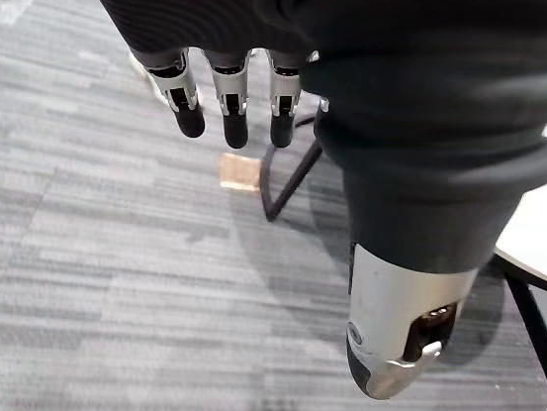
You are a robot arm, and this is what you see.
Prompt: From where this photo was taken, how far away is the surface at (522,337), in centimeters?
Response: 80.5 cm

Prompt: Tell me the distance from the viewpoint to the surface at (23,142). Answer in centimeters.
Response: 67.2 cm

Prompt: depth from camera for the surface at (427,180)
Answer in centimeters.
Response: 6.6 cm

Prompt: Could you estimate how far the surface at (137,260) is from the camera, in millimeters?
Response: 598 mm

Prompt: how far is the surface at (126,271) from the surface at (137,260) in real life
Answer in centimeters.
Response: 3.0 cm

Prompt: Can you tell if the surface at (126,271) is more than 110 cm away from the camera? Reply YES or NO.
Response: NO

